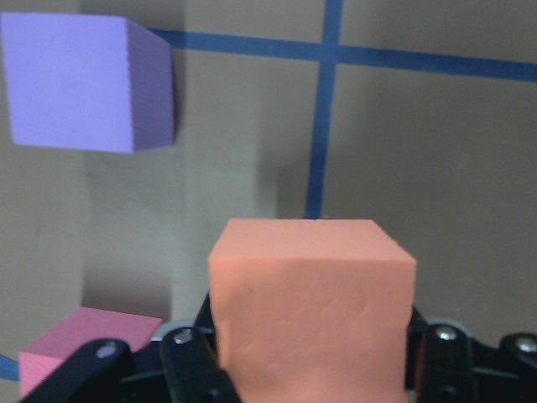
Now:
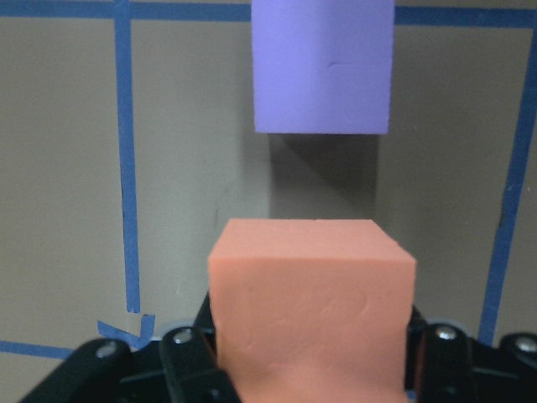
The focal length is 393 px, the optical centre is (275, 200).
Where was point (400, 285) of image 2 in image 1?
moved
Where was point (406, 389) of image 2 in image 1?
on the gripper
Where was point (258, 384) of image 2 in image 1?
moved
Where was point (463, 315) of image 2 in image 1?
hidden
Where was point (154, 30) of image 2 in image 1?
out of view
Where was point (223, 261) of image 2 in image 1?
moved
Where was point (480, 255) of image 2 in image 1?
hidden
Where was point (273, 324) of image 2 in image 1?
moved
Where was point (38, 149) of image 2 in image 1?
out of view
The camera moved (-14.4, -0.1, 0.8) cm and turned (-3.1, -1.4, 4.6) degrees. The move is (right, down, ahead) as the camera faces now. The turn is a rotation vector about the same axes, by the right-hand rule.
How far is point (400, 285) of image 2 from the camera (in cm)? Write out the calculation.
Same point in image 1: it moved, so can't triangulate
Estimated depth: about 11.1 cm
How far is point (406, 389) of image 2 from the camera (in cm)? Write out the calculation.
Same point in image 1: it moves with the camera, so can't triangulate
Estimated depth: about 7.9 cm
